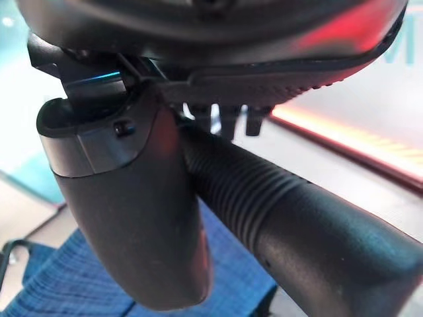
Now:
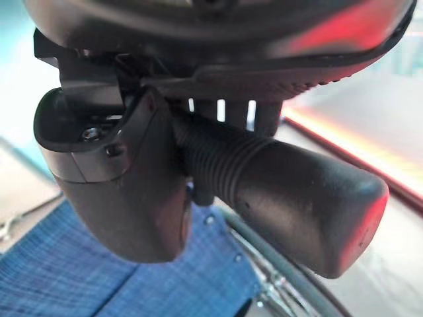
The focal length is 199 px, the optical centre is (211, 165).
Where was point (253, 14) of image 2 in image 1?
on the gripper
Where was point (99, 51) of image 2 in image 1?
on the gripper
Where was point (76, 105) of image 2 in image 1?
on the gripper
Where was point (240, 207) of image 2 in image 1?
on the gripper
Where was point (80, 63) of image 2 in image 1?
on the gripper
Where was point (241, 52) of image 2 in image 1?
on the gripper
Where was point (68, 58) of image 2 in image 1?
on the gripper
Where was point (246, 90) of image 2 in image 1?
on the gripper
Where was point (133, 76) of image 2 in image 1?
on the gripper
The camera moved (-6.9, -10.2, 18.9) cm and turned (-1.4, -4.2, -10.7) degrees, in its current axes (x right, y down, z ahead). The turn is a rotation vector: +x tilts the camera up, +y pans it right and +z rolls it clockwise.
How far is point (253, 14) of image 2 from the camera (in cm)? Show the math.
Match in image 1: it moves with the camera, so can't triangulate
Depth ≈ 4.5 cm
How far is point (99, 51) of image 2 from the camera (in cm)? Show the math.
Match in image 1: it moves with the camera, so can't triangulate
Depth ≈ 5.6 cm
